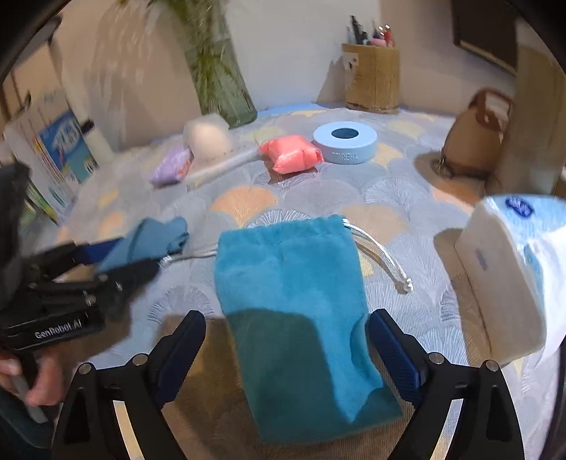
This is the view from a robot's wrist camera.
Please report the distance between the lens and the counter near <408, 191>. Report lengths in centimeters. It's about 16.6 centimeters away.
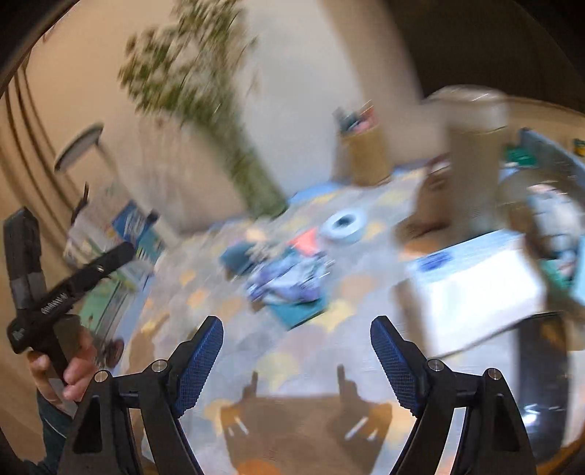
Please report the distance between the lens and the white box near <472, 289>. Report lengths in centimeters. It's about 14.6 centimeters away.
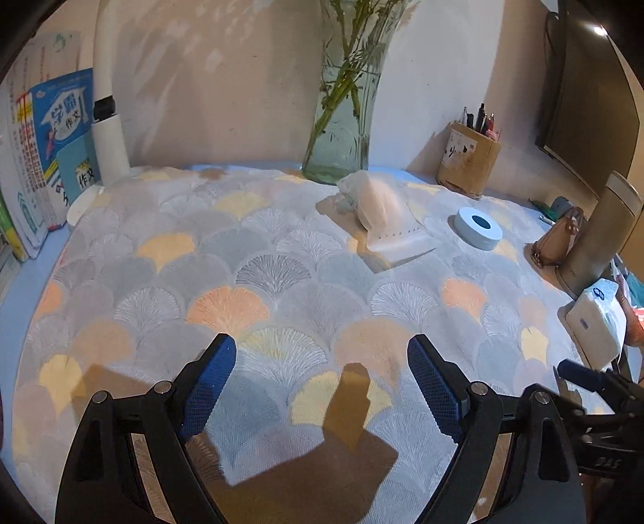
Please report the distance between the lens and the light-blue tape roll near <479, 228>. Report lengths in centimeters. It's about 24.7 centimeters away.
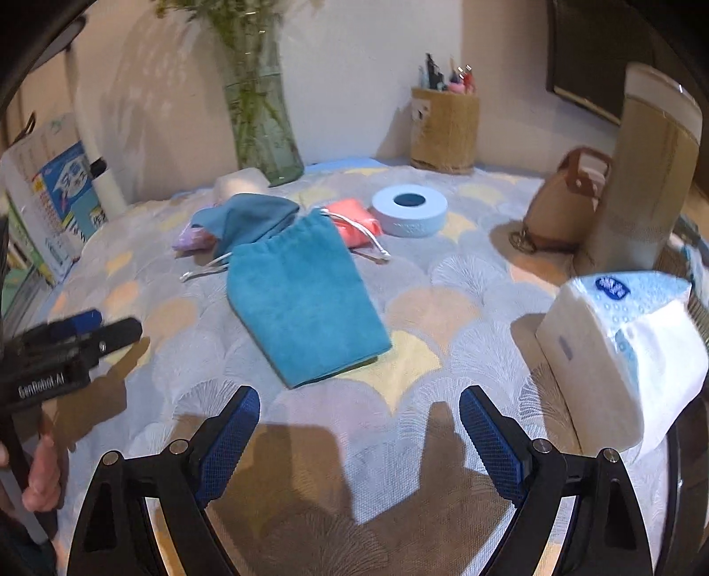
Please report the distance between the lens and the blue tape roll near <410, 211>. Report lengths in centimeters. It's about 21.1 centimeters away.
